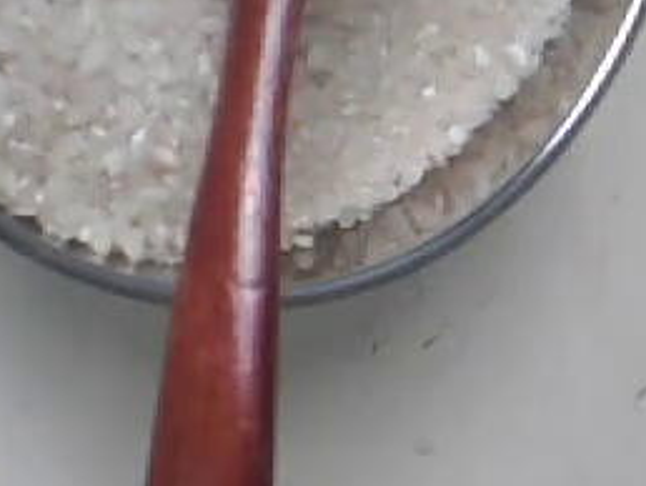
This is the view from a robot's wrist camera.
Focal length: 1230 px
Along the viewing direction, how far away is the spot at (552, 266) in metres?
0.288 meters from the camera.
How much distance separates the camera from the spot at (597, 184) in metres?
Its depth is about 0.290 meters.
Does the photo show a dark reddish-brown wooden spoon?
yes
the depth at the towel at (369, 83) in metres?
No towel in view, so I can't say.
